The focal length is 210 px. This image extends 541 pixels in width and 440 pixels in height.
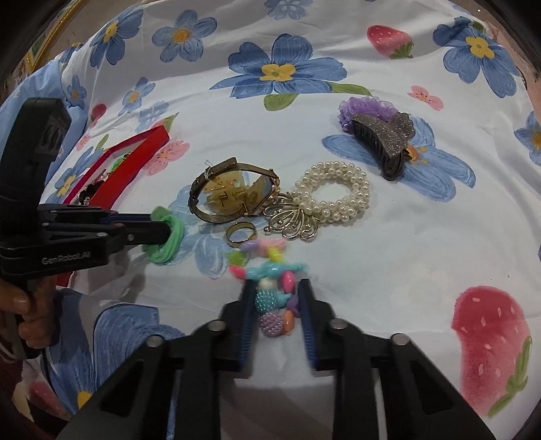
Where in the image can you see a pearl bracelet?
(335, 196)

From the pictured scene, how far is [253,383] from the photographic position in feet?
0.266

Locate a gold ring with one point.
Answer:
(241, 233)

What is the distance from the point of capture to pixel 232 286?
127 millimetres

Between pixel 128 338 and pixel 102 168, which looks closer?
pixel 128 338

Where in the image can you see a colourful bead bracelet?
[274,298]

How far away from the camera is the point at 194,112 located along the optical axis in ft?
1.023

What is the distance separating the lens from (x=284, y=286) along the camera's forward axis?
11.8 cm

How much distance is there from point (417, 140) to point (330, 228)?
183mm

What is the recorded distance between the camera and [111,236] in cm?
10.5

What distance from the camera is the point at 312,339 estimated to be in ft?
0.250

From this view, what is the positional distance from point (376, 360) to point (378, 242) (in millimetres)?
83

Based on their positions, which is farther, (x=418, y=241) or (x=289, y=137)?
(x=289, y=137)

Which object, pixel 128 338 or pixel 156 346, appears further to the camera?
pixel 128 338

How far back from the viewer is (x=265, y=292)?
0.114m

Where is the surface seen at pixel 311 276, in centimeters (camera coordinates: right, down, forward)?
(2.2, 2.7, 12.2)

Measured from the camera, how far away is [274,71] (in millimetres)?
352

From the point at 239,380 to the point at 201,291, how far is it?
0.215 feet

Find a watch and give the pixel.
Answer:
(233, 193)

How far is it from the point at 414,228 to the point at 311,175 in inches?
3.62

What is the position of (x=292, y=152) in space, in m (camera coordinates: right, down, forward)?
(0.017, -0.078, 0.195)
